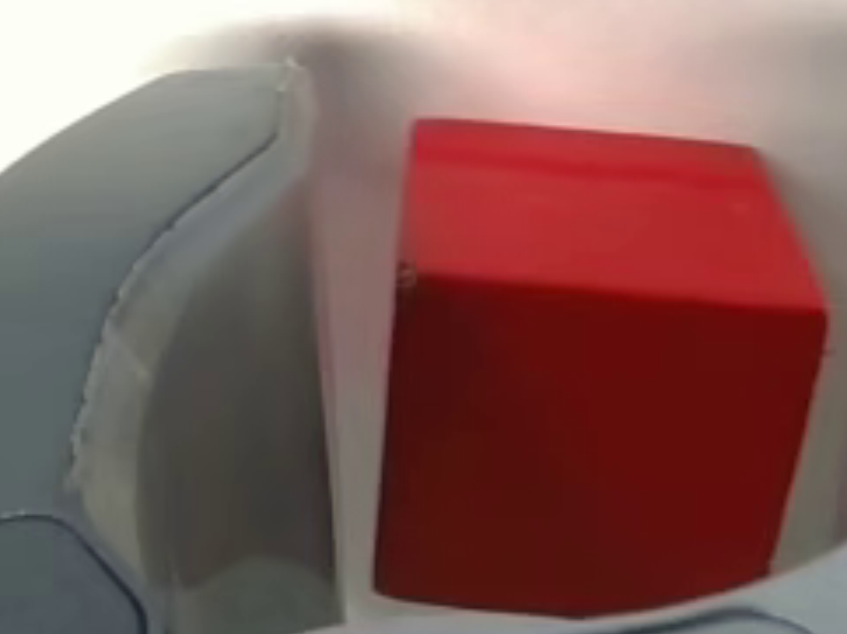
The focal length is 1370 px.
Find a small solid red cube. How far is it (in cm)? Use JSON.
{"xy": [610, 309], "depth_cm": 12.8}
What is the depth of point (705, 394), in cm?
13.0
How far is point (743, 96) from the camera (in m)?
0.158
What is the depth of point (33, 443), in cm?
8.2
